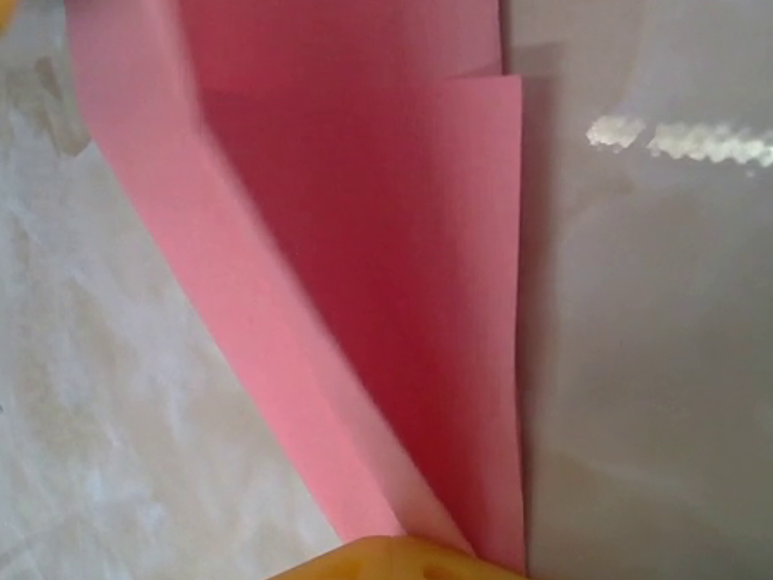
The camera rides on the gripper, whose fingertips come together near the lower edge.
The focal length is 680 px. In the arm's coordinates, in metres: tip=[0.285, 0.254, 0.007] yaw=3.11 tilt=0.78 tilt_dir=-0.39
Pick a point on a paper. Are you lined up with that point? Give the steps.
Paper: pixel (269, 49)
Spot straight below the gripper: (403, 568)
Error right in the image ≈ -0.007 m
Error up in the image ≈ 0.067 m
Image right, in the arm's axes = (cos(yaw), sin(yaw)) = (cos(3.11), sin(3.11)) = (-1.000, 0.032)
Image up, in the arm's axes = (-sin(yaw), cos(yaw)) = (-0.032, -1.000)
Move = error right · image right + error up · image up = -0.007 · (-1.000, 0.032) + 0.067 · (-0.032, -1.000) = (0.005, -0.067) m
Target = tip + move = (0.285, 0.254) + (0.005, -0.067) = (0.290, 0.187) m
Distance to move = √(0.005² + (-0.067)²) = 0.067 m
Lined up (within 0.02 m)? 0.067 ≥ 0.02, so no
